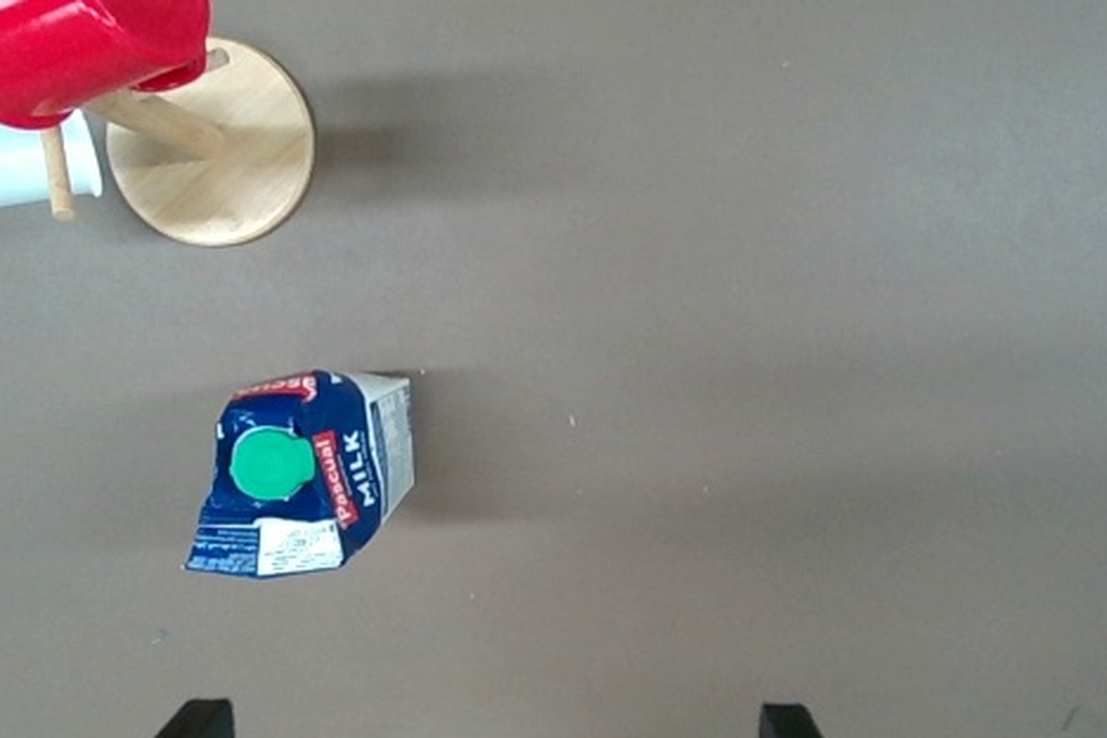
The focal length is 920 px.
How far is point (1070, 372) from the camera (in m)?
0.599
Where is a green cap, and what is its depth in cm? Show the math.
Position in the image: (270, 457)
Endpoints: (230, 463), (313, 463)
Size in pixels = 313 - 230 = 83 px
Actual size ≈ 3.5 cm
Distance = focal length × actual size / size in pixels = 920 × 3.5 / 83 = 38.8 cm
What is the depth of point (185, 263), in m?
0.579
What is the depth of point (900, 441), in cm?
60.3
